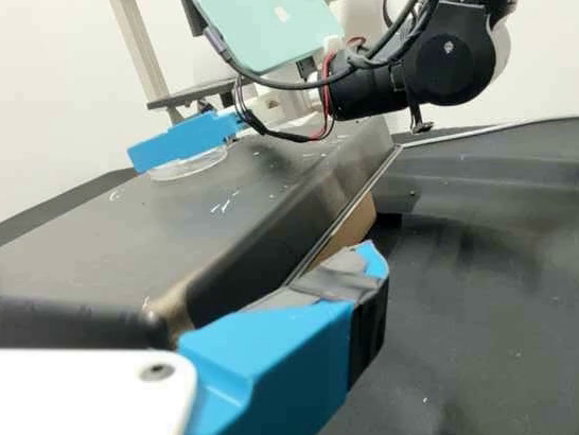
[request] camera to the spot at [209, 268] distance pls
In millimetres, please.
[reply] It's 249 millimetres away.
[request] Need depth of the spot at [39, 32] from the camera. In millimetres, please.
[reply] 1115 millimetres, roughly.
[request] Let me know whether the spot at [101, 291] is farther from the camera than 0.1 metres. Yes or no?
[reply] yes
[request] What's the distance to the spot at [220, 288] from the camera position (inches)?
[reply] Somewhere near 9.8 inches.
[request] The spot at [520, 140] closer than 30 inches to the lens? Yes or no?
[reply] yes
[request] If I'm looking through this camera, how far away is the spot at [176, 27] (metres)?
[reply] Depth: 0.950 metres.
